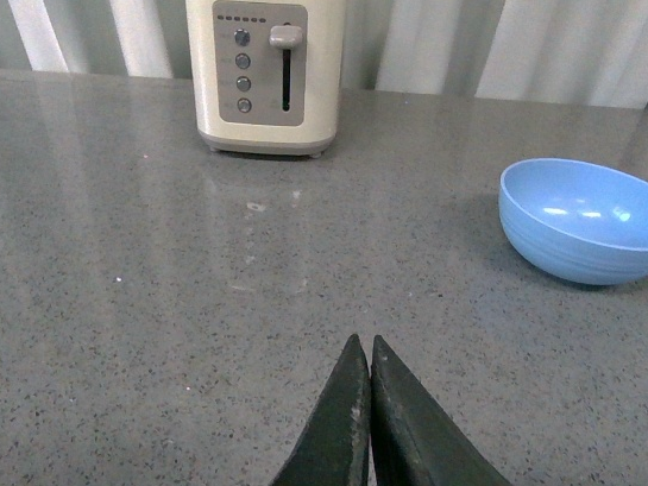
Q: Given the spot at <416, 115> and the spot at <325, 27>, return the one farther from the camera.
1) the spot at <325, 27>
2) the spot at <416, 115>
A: 2)
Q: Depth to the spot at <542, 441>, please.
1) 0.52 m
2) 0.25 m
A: 2)
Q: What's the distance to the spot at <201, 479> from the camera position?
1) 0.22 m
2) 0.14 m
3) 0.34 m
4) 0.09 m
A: 1)
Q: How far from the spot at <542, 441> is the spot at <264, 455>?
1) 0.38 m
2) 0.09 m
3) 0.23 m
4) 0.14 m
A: 4)
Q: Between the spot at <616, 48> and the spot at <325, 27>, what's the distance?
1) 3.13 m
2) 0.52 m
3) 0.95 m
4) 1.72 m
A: 2)
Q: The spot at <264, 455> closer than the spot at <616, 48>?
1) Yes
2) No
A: 1)
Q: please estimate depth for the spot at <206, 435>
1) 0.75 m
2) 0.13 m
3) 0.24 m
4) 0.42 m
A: 3)
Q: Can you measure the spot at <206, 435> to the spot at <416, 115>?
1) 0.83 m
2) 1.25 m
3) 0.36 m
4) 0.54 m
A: 4)
